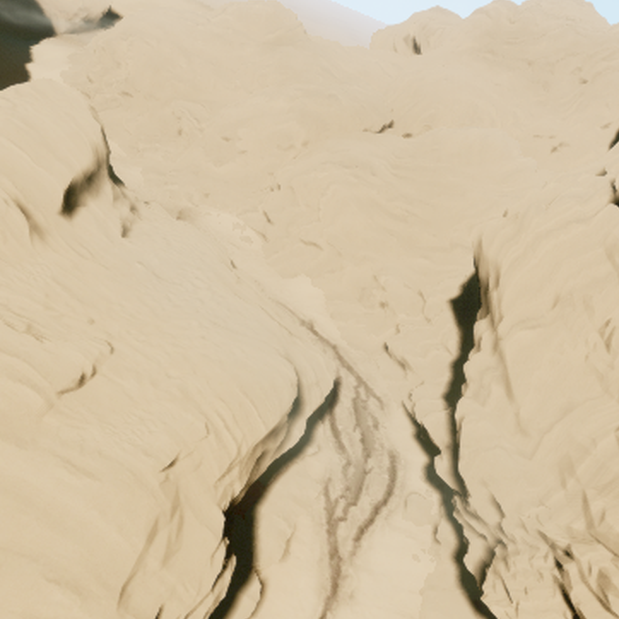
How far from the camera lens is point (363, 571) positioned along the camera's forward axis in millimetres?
26826

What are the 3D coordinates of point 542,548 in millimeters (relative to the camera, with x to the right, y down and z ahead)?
(8763, 8896, 19582)

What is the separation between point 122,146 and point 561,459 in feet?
158

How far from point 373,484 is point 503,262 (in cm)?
1425

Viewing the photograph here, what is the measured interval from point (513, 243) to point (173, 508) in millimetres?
16652

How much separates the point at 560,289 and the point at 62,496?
18.1 meters

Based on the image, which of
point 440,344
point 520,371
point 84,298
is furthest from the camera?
point 440,344

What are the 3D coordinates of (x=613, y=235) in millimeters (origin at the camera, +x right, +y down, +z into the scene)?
(11438, -2808, 18984)

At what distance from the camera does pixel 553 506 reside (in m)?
19.3

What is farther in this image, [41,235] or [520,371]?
[41,235]

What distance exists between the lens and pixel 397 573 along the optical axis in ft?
88.1

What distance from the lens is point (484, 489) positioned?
70.6ft

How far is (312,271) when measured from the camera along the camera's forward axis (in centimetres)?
4190

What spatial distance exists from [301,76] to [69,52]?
30.7 meters

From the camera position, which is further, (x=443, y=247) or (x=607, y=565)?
(x=443, y=247)

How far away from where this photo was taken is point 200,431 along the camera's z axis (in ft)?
64.9

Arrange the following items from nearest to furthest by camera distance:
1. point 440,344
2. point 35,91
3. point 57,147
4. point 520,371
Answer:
point 520,371
point 57,147
point 35,91
point 440,344

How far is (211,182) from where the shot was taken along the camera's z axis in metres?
48.8

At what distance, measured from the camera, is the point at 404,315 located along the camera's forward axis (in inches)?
1431

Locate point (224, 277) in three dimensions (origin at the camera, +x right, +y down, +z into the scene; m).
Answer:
(-4.06, -1.66, 28.75)

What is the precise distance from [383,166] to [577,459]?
28.1m

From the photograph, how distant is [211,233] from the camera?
150ft

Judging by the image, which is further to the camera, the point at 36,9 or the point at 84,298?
the point at 36,9
